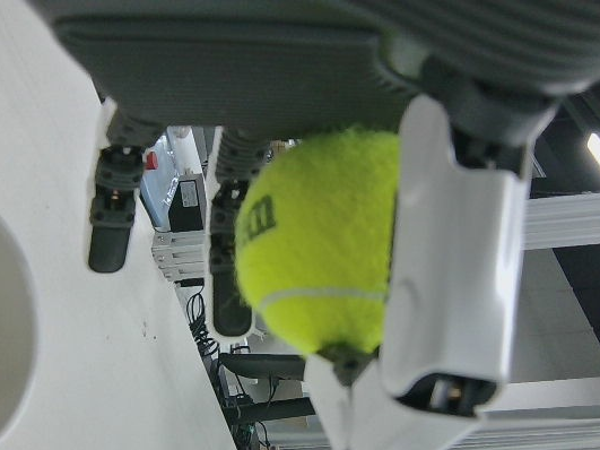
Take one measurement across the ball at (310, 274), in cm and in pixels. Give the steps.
Physical size ≈ 5.0 cm
Edge pixels: (303, 357), (322, 134)
Apparent size = √((322 - 303)² + (357 - 134)²) = 224 px
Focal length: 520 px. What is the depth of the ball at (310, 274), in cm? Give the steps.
Depth = focal length · physical size / apparent size = 520 · 5.0 / 224 = 11.6 cm
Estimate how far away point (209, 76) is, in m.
0.093
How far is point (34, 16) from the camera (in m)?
0.421
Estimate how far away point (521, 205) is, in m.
0.077
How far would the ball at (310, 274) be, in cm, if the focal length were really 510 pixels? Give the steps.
Depth = focal length · physical size / apparent size = 510 · 5.0 / 224 = 11.4 cm
